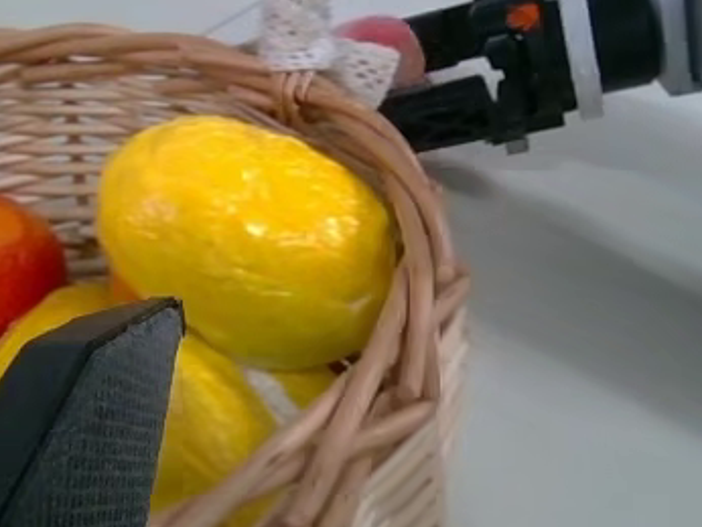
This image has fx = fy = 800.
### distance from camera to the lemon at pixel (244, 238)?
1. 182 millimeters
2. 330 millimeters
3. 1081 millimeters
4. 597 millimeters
1

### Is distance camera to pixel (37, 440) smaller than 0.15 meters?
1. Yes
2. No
1

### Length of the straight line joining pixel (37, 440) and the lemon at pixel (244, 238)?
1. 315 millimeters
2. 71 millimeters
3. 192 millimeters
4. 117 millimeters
4

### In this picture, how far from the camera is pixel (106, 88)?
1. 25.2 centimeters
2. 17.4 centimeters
1

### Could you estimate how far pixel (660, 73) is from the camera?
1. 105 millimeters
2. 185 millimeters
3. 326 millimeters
3

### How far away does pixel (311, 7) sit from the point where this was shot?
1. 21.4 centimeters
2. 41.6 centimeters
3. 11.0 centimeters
1

